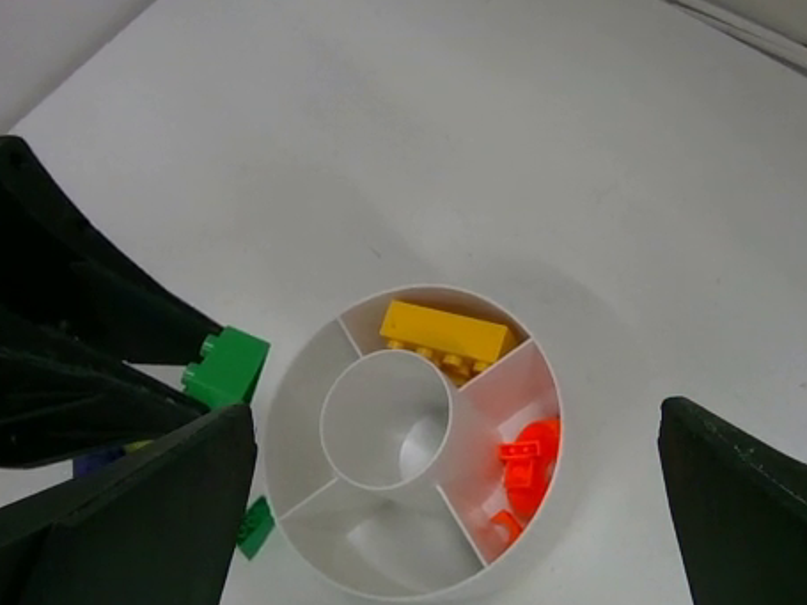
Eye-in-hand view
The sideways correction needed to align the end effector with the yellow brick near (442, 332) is 13 mm to the left.
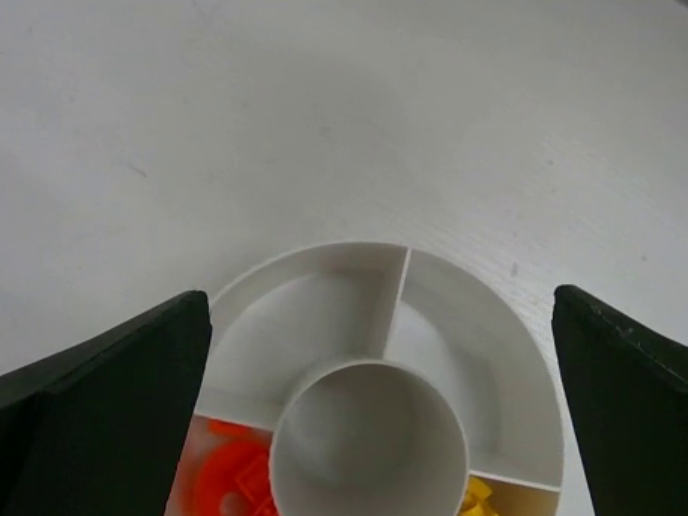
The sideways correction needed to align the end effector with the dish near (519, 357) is 51 mm to the right.
